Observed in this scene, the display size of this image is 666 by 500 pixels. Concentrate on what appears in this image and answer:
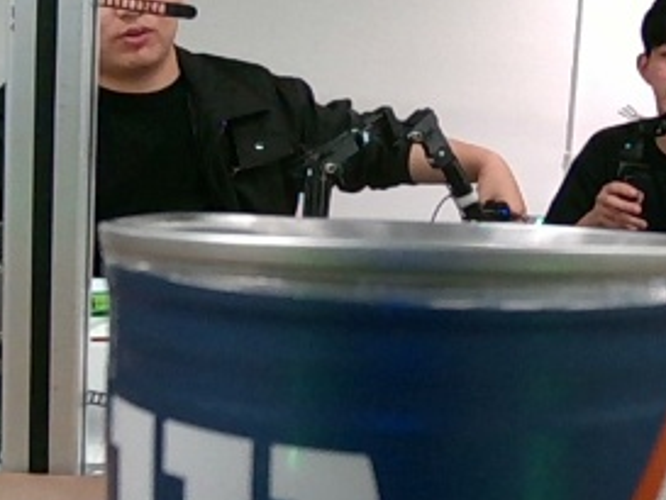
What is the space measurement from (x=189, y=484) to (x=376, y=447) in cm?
2.0

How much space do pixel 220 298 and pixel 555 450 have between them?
0.034 metres

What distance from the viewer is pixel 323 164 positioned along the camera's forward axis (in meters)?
1.358

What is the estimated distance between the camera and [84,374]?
1.790 feet

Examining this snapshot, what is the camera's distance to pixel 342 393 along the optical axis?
3.32 inches

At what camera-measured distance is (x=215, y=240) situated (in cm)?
8.9

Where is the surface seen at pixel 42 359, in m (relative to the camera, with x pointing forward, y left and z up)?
(0.534, 0.152, -0.059)

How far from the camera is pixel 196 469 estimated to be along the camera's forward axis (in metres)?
0.092

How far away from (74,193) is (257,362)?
1.495 feet

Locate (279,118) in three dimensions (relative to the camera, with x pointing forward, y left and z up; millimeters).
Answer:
(1461, 77, 200)

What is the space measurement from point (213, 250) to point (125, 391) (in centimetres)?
2.1

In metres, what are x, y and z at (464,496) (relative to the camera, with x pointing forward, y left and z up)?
(0.084, -0.012, -0.022)

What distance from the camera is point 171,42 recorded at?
1402mm

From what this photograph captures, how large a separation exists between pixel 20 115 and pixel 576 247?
0.473 metres

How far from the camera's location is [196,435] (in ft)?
0.301

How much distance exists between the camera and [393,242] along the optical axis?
83 mm

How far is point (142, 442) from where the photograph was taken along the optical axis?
9.8cm
